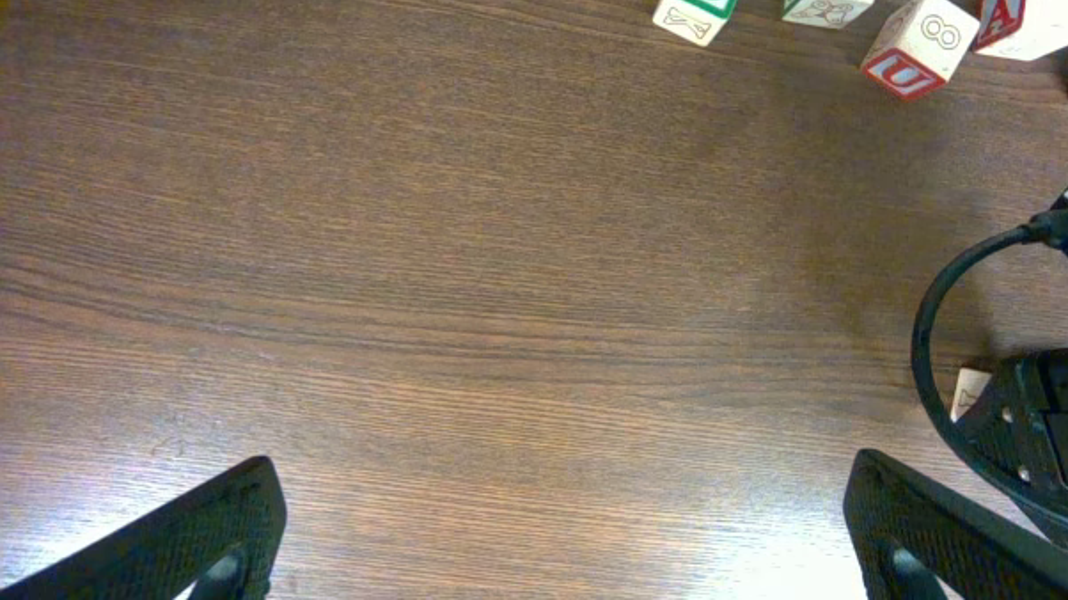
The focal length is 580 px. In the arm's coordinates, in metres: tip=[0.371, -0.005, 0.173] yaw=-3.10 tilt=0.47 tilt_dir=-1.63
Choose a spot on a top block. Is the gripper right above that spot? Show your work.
Top block: pixel (1035, 7)
Where the gripper would land: (546, 355)
Offset right in the picture ≈ 0.219 m
Offset up in the picture ≈ 0.163 m
Picture right, in the arm's axes = (cos(yaw), sin(yaw)) = (cos(-3.10), sin(-3.10)) = (-0.999, -0.042)
Picture up, in the arm's axes = (-sin(yaw), cos(yaw)) = (0.042, -0.999)
Move = offset right * picture right + offset up * picture up = 0.219 * (-0.999, -0.042) + 0.163 * (0.042, -0.999) = (-0.212, -0.172) m
New position = tip + move = (0.371, -0.005) + (-0.212, -0.172) = (0.159, -0.177) m
Distance to move = sqrt((-0.212)^2 + (-0.172)^2) = 0.273 m
Lined up (within 0.02 m)? 0.273 >= 0.02, so no
